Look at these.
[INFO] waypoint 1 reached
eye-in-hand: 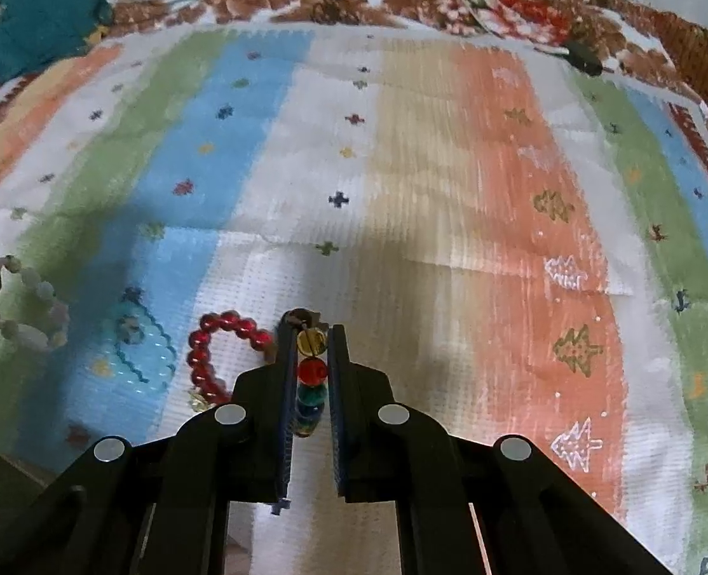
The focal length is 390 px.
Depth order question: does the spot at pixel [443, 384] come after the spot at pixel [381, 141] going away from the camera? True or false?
false
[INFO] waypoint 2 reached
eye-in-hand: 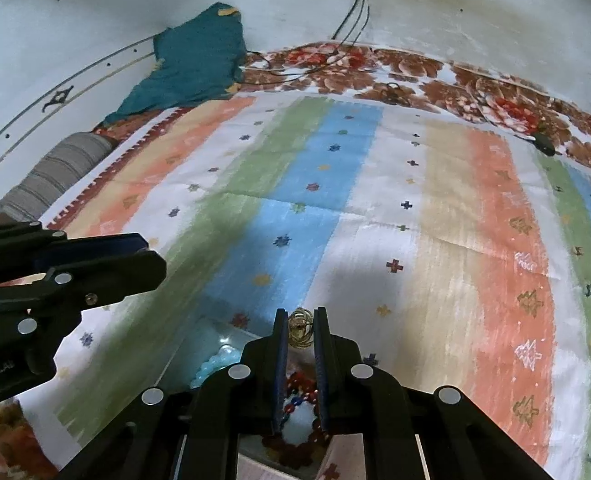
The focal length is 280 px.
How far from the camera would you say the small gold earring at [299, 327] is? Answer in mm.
around 119 mm
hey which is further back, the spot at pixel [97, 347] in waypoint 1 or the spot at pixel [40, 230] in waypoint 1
the spot at pixel [40, 230] in waypoint 1
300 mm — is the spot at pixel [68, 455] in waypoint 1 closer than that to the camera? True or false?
true
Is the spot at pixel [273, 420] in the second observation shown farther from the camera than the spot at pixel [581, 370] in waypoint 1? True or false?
false
